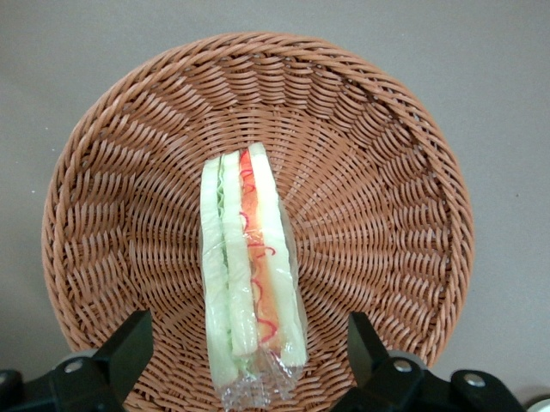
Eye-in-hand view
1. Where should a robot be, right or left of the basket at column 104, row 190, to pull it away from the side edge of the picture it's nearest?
right
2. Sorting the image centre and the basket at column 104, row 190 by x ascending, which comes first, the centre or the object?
the object
